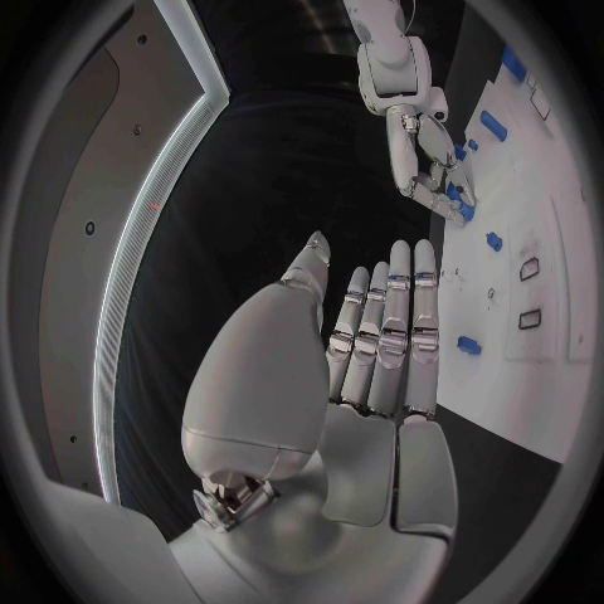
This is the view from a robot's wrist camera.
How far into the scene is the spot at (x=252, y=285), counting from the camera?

70.8 cm

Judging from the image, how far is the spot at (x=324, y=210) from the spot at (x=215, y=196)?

60.8 cm

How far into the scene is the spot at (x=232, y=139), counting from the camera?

86.7 cm

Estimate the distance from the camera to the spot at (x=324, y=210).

71.1 cm

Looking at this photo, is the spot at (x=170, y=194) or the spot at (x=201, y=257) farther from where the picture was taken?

the spot at (x=170, y=194)

